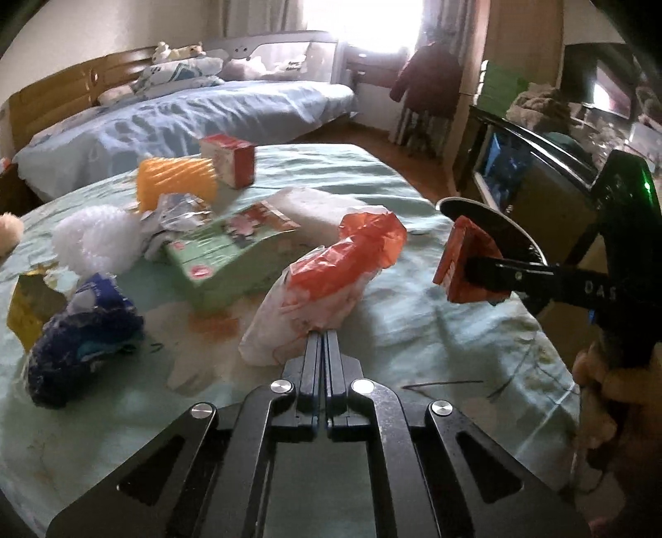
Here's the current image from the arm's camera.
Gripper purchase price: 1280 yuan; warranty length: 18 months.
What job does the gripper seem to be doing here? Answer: It seems to be picking up crumpled packaging and other litter from a cloth-covered table.
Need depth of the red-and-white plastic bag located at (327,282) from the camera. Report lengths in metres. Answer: 0.128 metres
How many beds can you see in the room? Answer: One bed.
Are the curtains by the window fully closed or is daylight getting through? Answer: The curtains are at least partly open, and bright daylight is coming through.
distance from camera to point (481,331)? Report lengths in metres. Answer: 0.161 metres
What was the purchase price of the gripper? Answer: 1280 yuan
